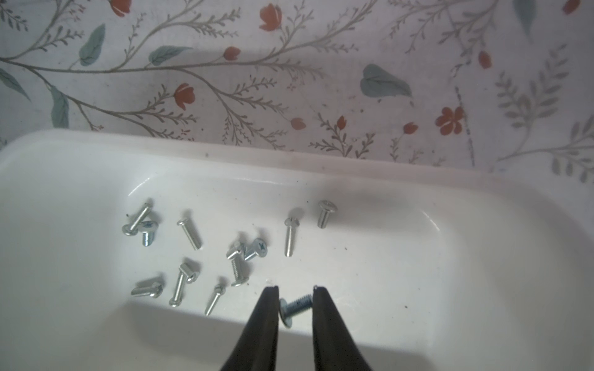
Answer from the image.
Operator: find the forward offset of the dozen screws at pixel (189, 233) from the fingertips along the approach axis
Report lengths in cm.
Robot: The dozen screws at pixel (189, 233): 5.2 cm.
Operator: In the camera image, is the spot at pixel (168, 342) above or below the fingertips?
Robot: In the camera image, the spot at pixel (168, 342) is below the fingertips.
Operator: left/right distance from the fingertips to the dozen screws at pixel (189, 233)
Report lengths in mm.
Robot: Roughly 74 mm left for the dozen screws at pixel (189, 233).
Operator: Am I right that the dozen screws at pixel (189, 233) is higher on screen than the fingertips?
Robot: Yes.
